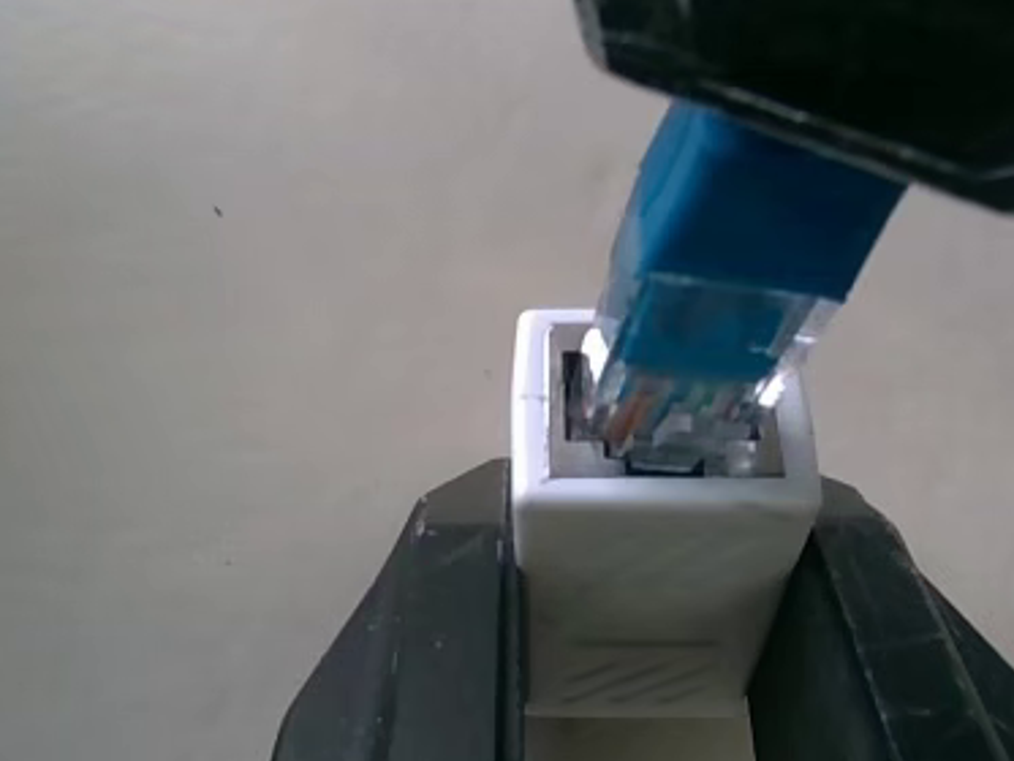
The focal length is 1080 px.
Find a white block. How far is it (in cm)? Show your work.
Location: (656, 572)
Edges: (512, 513), (814, 513)
Size in pixels = 814 - 512 = 302 px
Physical size ~ 2.1 cm
Depth = focal length * physical size / size in pixels = 1080 * 2.1 / 302 = 7.5 cm
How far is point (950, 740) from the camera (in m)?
0.063
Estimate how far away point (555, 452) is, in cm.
7.6
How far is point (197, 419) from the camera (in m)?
0.107
